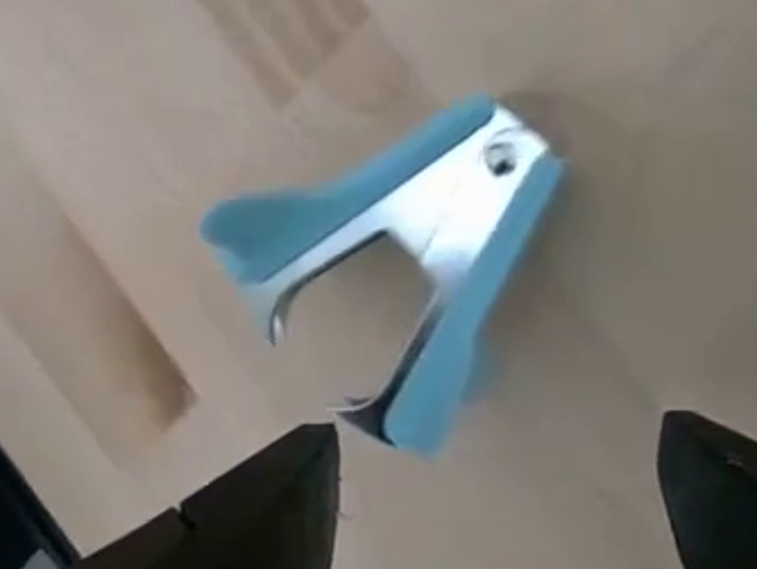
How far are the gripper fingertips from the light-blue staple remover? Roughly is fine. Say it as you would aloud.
Four centimetres
